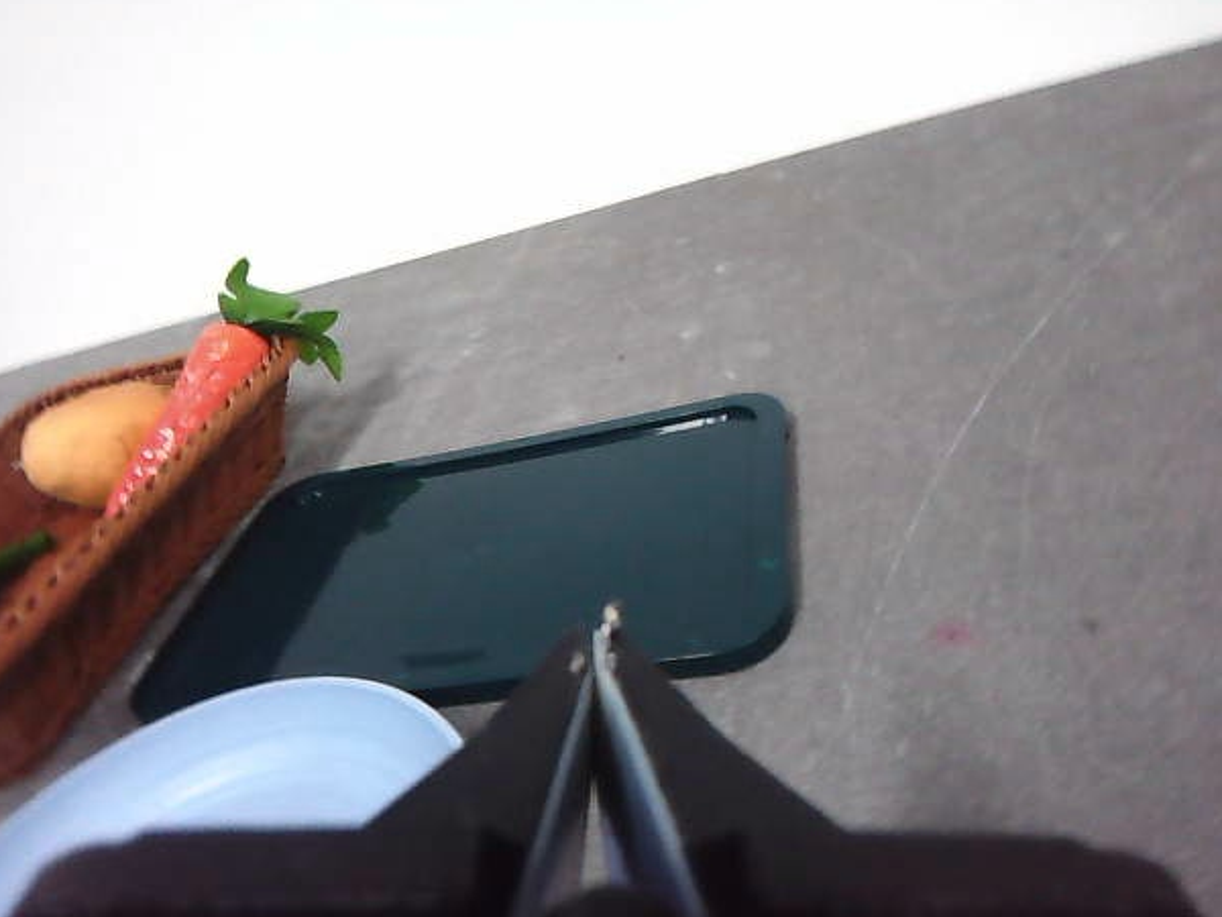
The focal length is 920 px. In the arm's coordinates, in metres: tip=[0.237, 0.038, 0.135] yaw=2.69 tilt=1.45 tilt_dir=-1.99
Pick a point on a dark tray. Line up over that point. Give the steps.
Dark tray: at (520, 549)
Where the gripper would land: below the image
Offset right in the image: about -0.064 m
Offset up in the image: about 0.223 m
Image right, in the arm's axes = (cos(yaw), sin(yaw)) = (cos(2.69), sin(2.69)) = (-0.900, 0.436)
Image up, in the arm's axes = (-sin(yaw), cos(yaw)) = (-0.436, -0.900)
Move = offset right * image right + offset up * image up = -0.064 * (-0.900, 0.436) + 0.223 * (-0.436, -0.900) = (-0.040, -0.229) m
New position = tip + move = (0.237, 0.038) + (-0.040, -0.229) = (0.197, -0.191) m
Length of the move = sqrt((-0.040)^2 + (-0.229)^2) = 0.232 m
Already lined up (within 0.02 m)? 0.232 >= 0.02, so no
